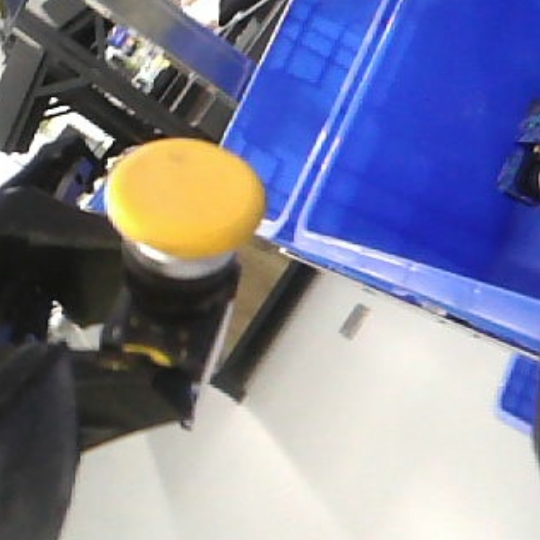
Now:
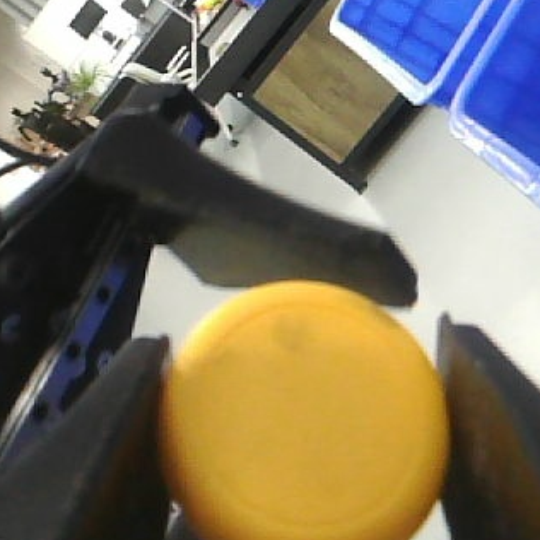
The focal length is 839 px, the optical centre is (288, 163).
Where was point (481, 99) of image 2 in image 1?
[320, 219]
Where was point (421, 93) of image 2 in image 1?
[272, 229]
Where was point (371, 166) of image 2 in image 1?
[248, 372]
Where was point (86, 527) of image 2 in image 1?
on the gripper
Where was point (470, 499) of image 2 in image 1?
on the gripper
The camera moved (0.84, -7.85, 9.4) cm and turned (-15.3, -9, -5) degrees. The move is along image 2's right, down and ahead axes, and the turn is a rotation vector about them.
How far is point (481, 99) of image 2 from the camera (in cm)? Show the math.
In image 1: (320, 219)
Lens distortion: small
Without the rotation = (320, 219) rotated by (15.3, 9, 5) degrees = (461, 0)
Parallax in y = 0 − 99 = -99 px
Pixels from centre = 0 − 163 = -163 px
Depth = (focal length × move down − pixels from centre × move ahead) ÷ parallax = (839 × (-7.85) − (-163) × 9.4) ÷ (-99) = (-6586.15 − (-1532.2)) ÷ (-99) = -5053.95 ÷ (-99) = 51.0 cm
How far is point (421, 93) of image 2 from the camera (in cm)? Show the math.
In image 1: (272, 229)
Lens distortion: small
Without the rotation = (272, 229) rotated by (15.3, 9, 5) degrees = (410, 7)
Parallax in y = 7 − 93 = -86 px
Pixels from centre = 7 − 163 = -156 px
Depth = (focal length × move down − pixels from centre × move ahead) ÷ parallax = (839 × (-7.85) − (-156) × 9.4) ÷ (-86) = (-6586.15 − (-1466.4)) ÷ (-86) = -5119.75 ÷ (-86) = 59.5 cm
